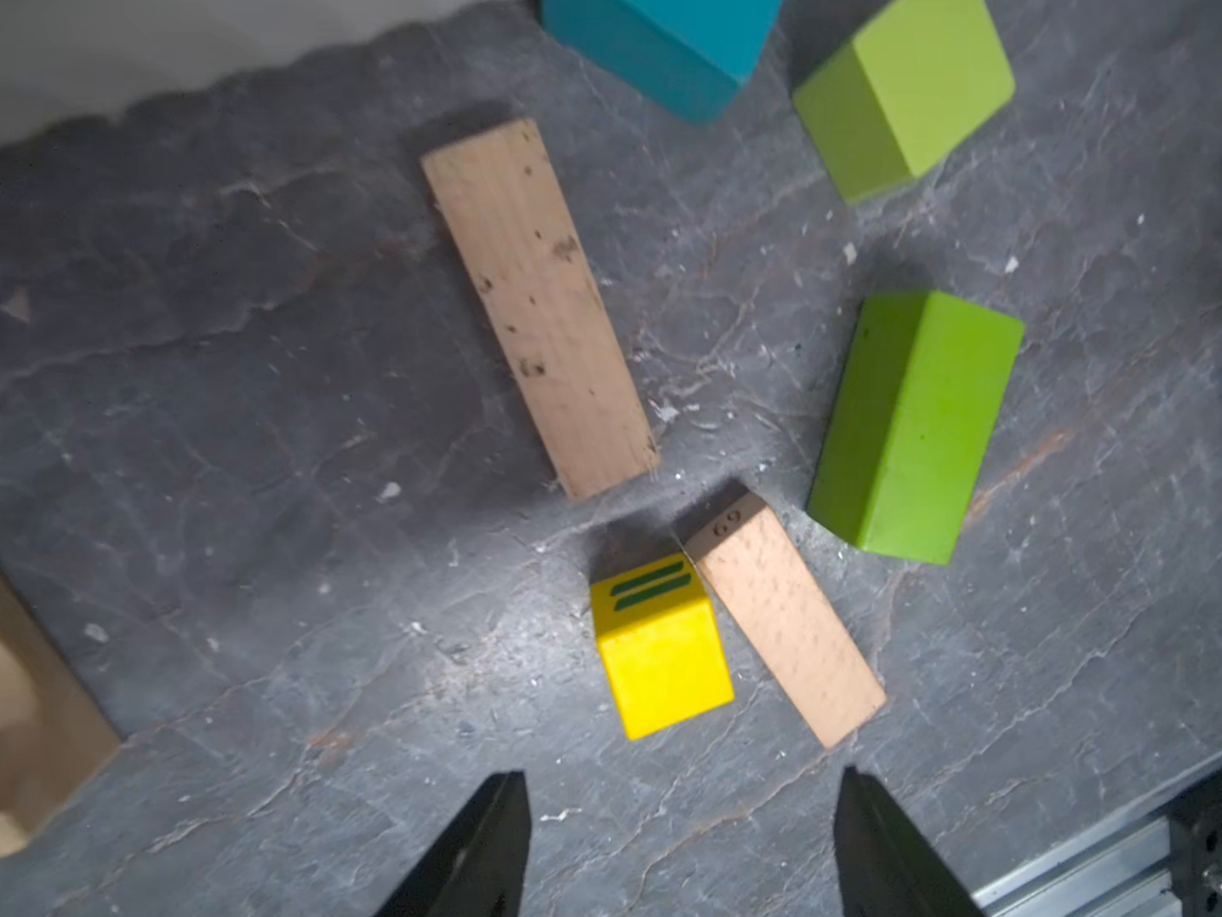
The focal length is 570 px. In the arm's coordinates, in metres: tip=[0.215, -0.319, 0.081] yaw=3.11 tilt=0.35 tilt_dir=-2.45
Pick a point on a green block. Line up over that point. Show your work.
Green block: pixel (933, 349)
Going straight down, the gripper lands at: (628, 672)
Error right in the image ≈ 0.073 m
Error up in the image ≈ 0.069 m
Image right, in the arm's axes = (cos(yaw), sin(yaw)) = (cos(3.11), sin(3.11)) = (-1.000, 0.032)
Image up, in the arm's axes = (-sin(yaw), cos(yaw)) = (-0.032, -1.000)
Move = error right · image right + error up · image up = 0.073 · (-1.000, 0.032) + 0.069 · (-0.032, -1.000) = (-0.075, -0.067) m
Goal = tip + move = (0.215, -0.319) + (-0.075, -0.067) = (0.140, -0.386) m
Length of the move = √((-0.075)² + (-0.067)²) = 0.101 m
Lined up before the move (within 0.02 m)? 0.101 ≥ 0.02, so no
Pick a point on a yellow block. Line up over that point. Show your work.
Yellow block: pixel (654, 609)
Going straight down, the gripper lands at: (628, 672)
Error right in the image ≈ 0.007 m
Error up in the image ≈ 0.013 m
Image right, in the arm's axes = (cos(yaw), sin(yaw)) = (cos(3.11), sin(3.11)) = (-1.000, 0.032)
Image up, in the arm's axes = (-sin(yaw), cos(yaw)) = (-0.032, -1.000)
Move = error right · image right + error up · image up = 0.007 · (-1.000, 0.032) + 0.013 · (-0.032, -1.000) = (-0.007, -0.013) m
Goal = tip + move = (0.215, -0.319) + (-0.007, -0.013) = (0.208, -0.332) m
Length of the move = √((-0.007)² + (-0.013)²) = 0.015 m
Lined up before the move (within 0.02 m)? 0.015 < 0.02, so yes
